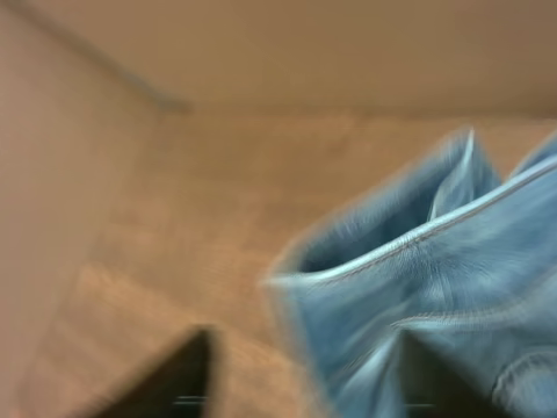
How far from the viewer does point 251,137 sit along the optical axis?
69.8 cm

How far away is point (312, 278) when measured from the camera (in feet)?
1.65

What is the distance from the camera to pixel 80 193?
2.625 ft

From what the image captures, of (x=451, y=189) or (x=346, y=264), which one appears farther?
(x=346, y=264)

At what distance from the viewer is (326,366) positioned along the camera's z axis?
448 millimetres

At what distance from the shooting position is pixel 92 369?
67.0 centimetres

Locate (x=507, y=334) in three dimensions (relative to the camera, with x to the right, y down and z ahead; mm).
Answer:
(217, 119, 340)

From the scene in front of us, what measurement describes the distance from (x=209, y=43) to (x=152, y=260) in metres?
0.39

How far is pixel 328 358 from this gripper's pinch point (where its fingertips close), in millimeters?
386

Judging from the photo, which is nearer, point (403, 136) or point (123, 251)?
point (403, 136)

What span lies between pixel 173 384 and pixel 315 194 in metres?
0.51

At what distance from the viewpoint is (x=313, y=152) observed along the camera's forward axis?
1.976ft

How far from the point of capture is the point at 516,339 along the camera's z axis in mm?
335

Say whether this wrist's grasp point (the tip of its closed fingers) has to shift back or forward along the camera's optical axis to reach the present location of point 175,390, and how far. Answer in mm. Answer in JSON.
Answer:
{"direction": "back", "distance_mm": 31}

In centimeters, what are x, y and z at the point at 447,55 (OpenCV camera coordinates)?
(18.8, -17.2, 40.5)

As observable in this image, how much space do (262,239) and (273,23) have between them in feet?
0.99

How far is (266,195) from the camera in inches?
24.41

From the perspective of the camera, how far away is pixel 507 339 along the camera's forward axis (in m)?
0.34

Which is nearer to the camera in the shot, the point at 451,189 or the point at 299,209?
the point at 451,189

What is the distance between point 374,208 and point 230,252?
9.54 inches

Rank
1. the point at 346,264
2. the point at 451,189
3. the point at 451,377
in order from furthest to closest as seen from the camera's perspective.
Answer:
the point at 346,264, the point at 451,189, the point at 451,377

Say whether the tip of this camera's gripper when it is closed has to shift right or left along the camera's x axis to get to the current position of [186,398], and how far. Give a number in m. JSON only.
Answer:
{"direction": "left", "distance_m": 0.022}

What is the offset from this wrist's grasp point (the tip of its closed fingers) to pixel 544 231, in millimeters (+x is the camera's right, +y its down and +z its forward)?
(259, -12, 261)

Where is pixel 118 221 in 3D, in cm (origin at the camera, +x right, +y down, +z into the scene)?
(-33.4, 2.5, 81.3)

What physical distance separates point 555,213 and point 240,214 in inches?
17.21

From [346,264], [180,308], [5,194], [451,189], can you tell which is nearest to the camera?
[451,189]
